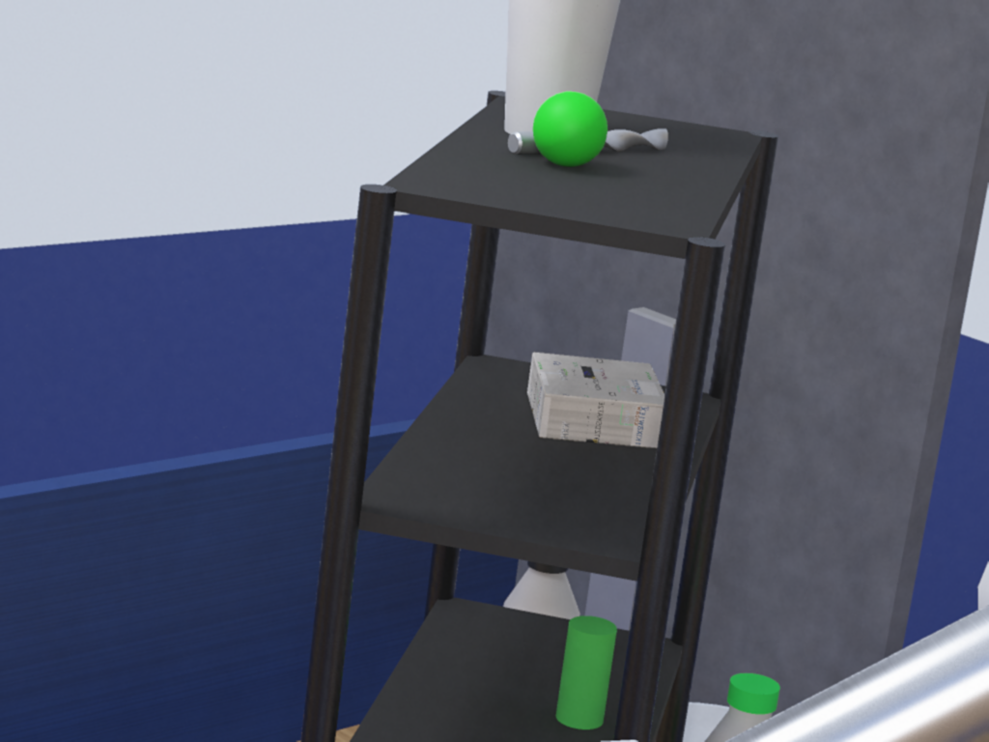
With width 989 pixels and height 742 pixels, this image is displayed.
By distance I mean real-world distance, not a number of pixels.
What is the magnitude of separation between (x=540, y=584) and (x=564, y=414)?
1.251ft

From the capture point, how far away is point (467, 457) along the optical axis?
50.93 inches

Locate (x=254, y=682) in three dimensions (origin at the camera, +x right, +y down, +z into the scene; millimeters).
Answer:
(-184, 239, 1807)

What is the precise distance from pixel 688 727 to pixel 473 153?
0.614 metres

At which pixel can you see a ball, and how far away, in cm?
[570, 128], 122.9 cm

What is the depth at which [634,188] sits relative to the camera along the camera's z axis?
121.9 centimetres

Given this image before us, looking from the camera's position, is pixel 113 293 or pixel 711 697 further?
pixel 113 293

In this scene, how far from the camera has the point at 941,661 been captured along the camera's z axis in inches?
38.00

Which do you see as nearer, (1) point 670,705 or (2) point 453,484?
(2) point 453,484

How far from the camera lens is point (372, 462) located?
1.824 m

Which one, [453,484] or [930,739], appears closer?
[930,739]

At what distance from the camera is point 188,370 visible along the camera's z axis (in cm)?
546.7

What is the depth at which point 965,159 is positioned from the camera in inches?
124.07

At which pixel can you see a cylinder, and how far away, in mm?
(586, 671), 1359 mm

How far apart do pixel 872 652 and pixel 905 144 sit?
0.725 metres

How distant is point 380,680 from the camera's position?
190.2cm

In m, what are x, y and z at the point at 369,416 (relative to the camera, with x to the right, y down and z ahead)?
(-0.062, 0.023, 1.176)

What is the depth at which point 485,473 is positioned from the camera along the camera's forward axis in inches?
50.03

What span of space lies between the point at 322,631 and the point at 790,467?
2290 mm
